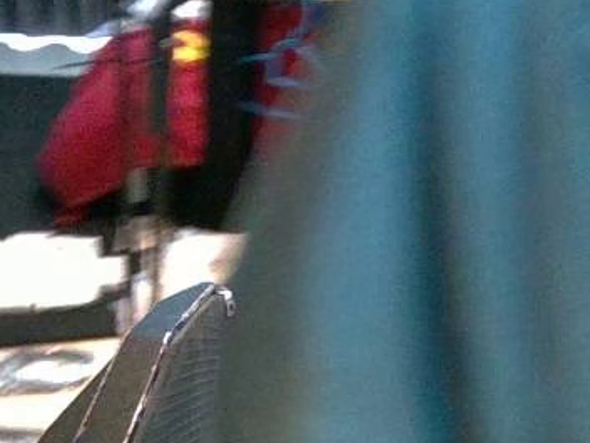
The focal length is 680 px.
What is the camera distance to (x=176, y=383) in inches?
3.39

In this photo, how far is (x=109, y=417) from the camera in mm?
78

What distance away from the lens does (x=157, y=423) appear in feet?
0.262

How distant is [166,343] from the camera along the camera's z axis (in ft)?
0.289

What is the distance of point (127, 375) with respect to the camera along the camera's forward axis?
8.5 cm

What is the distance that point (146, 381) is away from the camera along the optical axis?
8.2cm

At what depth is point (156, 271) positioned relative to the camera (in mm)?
897
